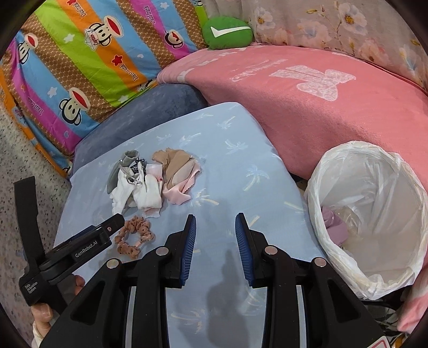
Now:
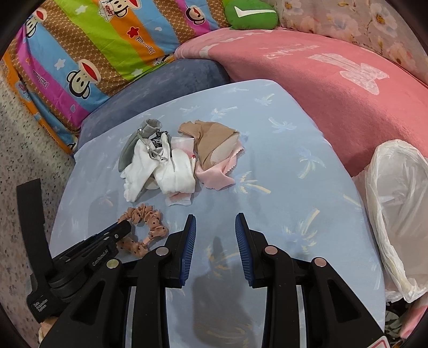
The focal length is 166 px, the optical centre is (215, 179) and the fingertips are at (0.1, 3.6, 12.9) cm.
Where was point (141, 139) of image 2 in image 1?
[121, 168]
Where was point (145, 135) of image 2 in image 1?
[126, 164]
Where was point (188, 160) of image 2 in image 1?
[156, 183]
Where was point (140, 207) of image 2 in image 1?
[133, 219]
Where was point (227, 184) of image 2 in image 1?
[186, 200]
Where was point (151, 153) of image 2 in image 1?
[129, 179]
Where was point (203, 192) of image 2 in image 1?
[169, 207]
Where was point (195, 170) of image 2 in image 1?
[162, 190]
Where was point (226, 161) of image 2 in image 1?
[184, 182]
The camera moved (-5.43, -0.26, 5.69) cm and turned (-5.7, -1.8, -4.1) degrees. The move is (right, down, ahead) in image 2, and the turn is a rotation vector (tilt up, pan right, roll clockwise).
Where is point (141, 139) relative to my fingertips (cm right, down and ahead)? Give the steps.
Same point in image 1: (121, 168)
Lens distortion: too large to triangulate
Depth ≈ 21.5 cm
Right of the camera ≈ -10.6 cm
Down from the camera ≈ -5.8 cm
Offset = (right, down, depth) − fingertips = (-10.6, -5.8, 21.5) − (0.1, 3.6, 12.9) = (-10.7, -9.4, 8.6) cm
Between the fingers? no
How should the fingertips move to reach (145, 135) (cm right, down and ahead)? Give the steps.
Same point in image 1: (126, 164)
Lens distortion: too large to triangulate
Depth ≈ 22.5 cm
Right of the camera ≈ -10.3 cm
Down from the camera ≈ -6.6 cm
Offset = (right, down, depth) − fingertips = (-10.3, -6.6, 22.5) − (0.1, 3.6, 12.9) = (-10.4, -10.2, 9.6) cm
Between the fingers? no
